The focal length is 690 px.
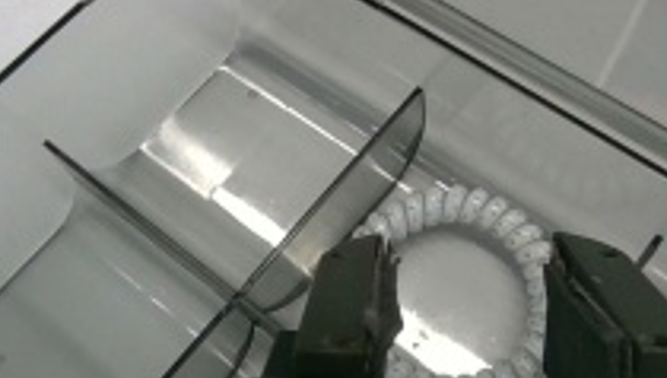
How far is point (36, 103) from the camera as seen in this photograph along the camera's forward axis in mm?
156

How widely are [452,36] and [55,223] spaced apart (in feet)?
0.358

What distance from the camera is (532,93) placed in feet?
0.414

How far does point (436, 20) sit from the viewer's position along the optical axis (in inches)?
5.36

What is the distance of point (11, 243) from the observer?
0.571ft

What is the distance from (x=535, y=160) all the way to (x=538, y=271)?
0.026 m

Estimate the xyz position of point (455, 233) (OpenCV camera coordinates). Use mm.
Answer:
(29, 11, 160)

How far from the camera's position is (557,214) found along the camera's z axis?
0.511ft

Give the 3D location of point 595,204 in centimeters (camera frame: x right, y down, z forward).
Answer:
(5.9, 0.3, 14.9)

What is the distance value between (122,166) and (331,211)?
0.211 ft

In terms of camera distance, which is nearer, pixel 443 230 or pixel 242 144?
pixel 443 230

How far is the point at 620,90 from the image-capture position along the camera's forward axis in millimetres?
173

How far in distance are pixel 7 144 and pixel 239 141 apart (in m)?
0.053

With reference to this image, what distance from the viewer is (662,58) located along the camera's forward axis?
17.6 centimetres

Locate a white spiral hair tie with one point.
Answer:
[462,214]

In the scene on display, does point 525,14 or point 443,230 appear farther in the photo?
point 525,14

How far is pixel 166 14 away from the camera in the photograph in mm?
171

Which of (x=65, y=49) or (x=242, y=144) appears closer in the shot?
(x=65, y=49)
